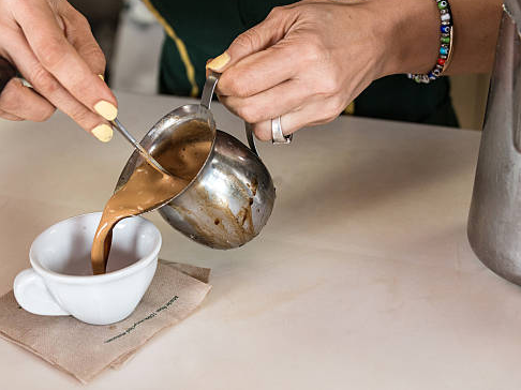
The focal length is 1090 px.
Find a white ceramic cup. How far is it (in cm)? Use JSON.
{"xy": [76, 278], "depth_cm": 58.0}
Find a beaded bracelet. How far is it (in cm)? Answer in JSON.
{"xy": [444, 35], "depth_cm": 71.9}
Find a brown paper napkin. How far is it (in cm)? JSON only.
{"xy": [101, 340], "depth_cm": 60.4}
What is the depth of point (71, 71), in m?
0.629
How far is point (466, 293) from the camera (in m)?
0.640
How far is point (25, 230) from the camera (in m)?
0.716
